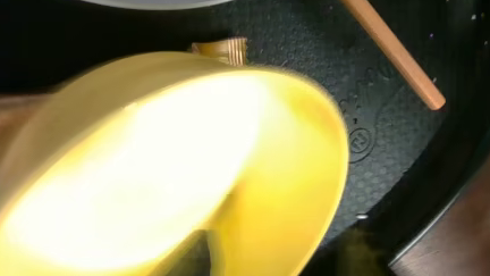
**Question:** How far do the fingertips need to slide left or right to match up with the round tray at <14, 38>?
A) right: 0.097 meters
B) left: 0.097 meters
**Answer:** B)

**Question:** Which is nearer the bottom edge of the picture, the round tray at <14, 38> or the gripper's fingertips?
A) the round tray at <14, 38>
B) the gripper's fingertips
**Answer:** B)

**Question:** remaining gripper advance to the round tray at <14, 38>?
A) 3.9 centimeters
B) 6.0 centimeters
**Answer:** B)

